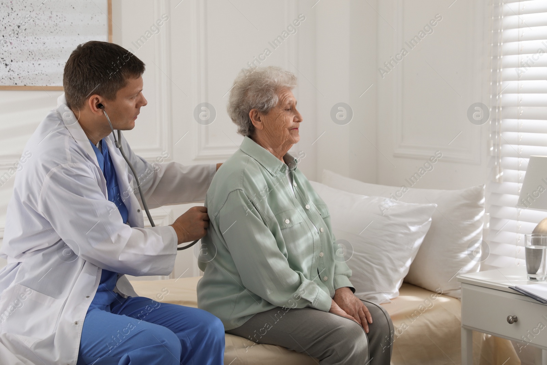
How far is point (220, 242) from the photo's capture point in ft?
5.37

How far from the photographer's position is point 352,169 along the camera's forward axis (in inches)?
110

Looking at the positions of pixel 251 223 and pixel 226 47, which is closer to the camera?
pixel 251 223

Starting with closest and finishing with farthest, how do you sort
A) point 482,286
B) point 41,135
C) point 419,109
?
point 41,135, point 482,286, point 419,109

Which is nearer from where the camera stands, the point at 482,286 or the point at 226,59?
the point at 482,286

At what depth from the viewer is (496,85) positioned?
2.14 meters

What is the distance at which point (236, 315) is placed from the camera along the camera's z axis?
160 cm

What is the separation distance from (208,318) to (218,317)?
143mm

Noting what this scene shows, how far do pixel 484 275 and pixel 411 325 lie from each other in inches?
13.0

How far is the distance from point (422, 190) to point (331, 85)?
95 centimetres

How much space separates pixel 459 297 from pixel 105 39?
203 centimetres

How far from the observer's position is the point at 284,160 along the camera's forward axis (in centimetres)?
187

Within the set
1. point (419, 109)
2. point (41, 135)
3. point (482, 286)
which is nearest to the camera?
point (41, 135)

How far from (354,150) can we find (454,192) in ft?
2.61

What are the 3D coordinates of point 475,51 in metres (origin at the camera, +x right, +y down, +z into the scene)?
(0.92, -0.60, 2.21)

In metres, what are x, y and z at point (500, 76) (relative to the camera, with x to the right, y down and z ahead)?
(1.00, -0.47, 2.13)

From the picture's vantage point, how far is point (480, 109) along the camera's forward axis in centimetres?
221

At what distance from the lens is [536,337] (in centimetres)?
159

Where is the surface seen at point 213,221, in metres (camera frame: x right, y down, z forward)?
(-0.20, 0.13, 1.62)

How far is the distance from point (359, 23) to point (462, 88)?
0.72 meters

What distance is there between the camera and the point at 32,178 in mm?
1359

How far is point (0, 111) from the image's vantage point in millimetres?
2207

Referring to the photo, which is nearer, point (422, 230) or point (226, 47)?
point (422, 230)
